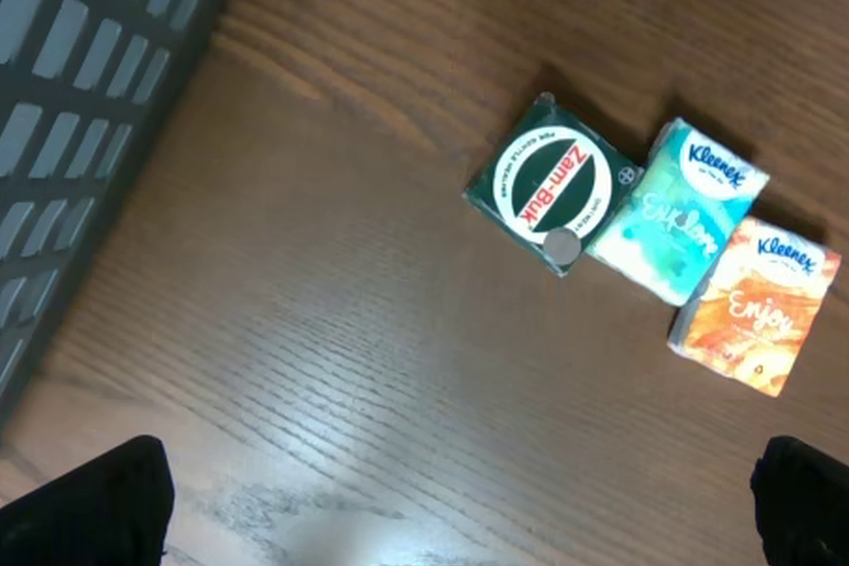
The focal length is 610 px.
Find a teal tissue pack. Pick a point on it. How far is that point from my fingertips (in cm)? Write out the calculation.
Where the fingertips would meet: pixel (449, 473), depth ≈ 9.5 cm
Teal tissue pack: pixel (662, 240), depth ≈ 28.0 cm
Forward = object depth − fingertip depth = 28.0 − 9.5 = 18.5 cm
Right of the fingertips ≈ 9.6 cm
Down from the fingertips ≈ -4.2 cm
Total distance = √(forward² + right² + down²) = √(18.5² + 9.6² + (-4.2)²) = 21.3 cm
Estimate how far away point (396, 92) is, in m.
0.308
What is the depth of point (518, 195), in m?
0.285
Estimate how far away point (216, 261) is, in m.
0.315
